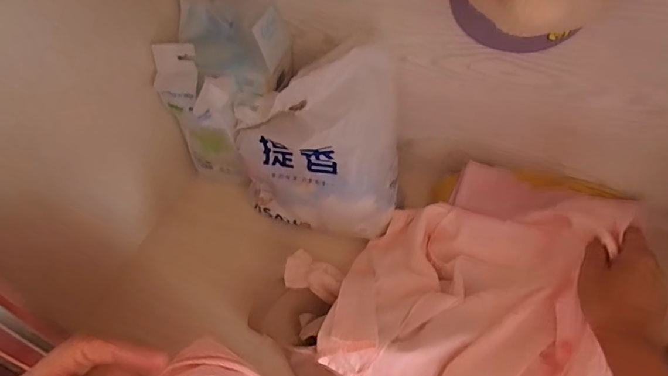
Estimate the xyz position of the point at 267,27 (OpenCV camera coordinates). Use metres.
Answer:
(-0.093, -0.224, 0.632)

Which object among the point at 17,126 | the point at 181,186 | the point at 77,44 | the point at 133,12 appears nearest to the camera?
the point at 17,126

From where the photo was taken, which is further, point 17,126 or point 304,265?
point 304,265

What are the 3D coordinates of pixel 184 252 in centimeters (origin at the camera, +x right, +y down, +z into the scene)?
(-24.2, 10.4, 73.5)

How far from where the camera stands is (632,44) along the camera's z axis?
0.528 metres

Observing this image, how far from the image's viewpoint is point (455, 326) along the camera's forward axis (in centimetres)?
53.7

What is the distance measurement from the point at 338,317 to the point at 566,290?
0.875 ft

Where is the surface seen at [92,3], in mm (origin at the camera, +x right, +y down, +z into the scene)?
(-278, -212, 523)

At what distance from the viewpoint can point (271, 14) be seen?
641 mm

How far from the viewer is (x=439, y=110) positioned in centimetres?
68.6

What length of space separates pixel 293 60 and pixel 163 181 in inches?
11.19

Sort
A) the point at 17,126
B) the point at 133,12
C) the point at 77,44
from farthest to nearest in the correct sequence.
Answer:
the point at 133,12 > the point at 77,44 > the point at 17,126

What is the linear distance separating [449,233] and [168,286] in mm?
435

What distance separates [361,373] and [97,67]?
0.486 metres

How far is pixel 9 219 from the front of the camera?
497 millimetres

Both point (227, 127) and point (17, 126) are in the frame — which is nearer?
point (17, 126)

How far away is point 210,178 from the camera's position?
2.598 feet

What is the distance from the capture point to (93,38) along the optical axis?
54.0 cm

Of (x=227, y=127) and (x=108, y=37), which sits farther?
(x=227, y=127)

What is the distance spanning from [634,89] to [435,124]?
0.258 metres

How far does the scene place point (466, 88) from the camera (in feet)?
2.103

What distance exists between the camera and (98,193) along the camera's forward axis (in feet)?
2.029

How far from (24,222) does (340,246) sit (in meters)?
0.427
